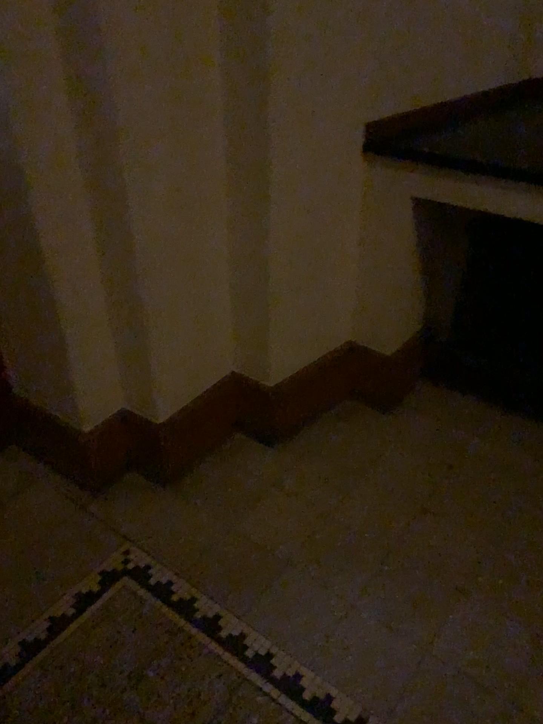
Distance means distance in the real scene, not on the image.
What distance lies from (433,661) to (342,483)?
23.0 inches

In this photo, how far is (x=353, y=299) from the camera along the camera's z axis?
6.69ft

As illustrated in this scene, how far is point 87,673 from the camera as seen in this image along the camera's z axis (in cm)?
136

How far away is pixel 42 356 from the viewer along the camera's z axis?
5.66ft

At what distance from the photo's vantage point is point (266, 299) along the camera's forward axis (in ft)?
5.77

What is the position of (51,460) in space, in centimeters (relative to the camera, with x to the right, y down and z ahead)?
(-70, 34, 192)

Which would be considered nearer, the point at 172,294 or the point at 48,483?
the point at 172,294

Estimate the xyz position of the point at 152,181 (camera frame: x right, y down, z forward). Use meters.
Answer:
(-0.28, -0.41, 1.40)

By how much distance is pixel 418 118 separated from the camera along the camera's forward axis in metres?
1.86

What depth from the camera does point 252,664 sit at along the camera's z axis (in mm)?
1375

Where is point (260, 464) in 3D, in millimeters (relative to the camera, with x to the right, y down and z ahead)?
(-33, 353, 1923)

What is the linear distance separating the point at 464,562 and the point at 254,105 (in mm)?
1304

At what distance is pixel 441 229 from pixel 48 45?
1.33 metres

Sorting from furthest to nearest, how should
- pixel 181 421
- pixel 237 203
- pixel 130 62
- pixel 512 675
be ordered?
pixel 181 421 > pixel 237 203 > pixel 512 675 > pixel 130 62

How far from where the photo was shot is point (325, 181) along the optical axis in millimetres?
1696

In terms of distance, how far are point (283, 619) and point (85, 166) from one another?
1193mm

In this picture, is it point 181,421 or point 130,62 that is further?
point 181,421

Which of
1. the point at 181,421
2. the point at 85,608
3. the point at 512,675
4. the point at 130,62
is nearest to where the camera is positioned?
the point at 130,62

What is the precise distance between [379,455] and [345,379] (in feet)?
1.11

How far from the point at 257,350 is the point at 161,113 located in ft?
2.52

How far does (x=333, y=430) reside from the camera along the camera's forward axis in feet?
6.76

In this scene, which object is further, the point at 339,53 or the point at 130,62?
the point at 339,53

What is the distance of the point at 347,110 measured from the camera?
164 cm
